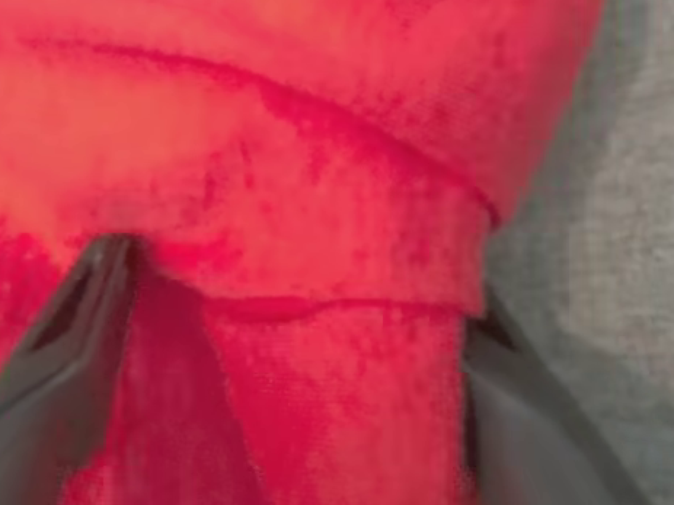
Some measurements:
From where the picture was taken, the point at 593,300 is about 0.097 m away.
From where the picture was taken, the point at 665,382 is about 0.093 m away.
From where the picture was taken, the point at 575,275 is about 0.098 m away.
